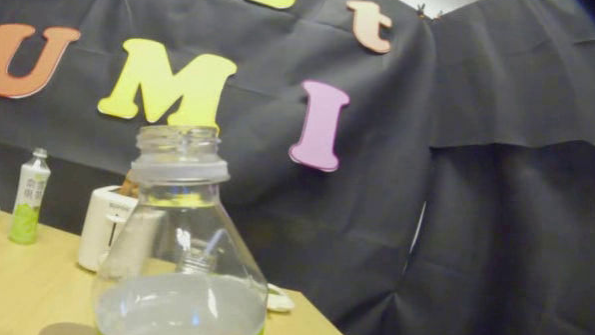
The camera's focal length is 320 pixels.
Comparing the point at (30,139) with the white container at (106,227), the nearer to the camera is the white container at (106,227).
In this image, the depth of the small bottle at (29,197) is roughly 17.4 in.
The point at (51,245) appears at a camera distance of 19.5 in.
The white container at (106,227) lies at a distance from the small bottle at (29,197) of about 7.6 in.
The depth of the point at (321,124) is 39.0 in.
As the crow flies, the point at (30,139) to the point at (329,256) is 37.5 in.
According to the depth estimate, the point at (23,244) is 16.9 in from the camera.
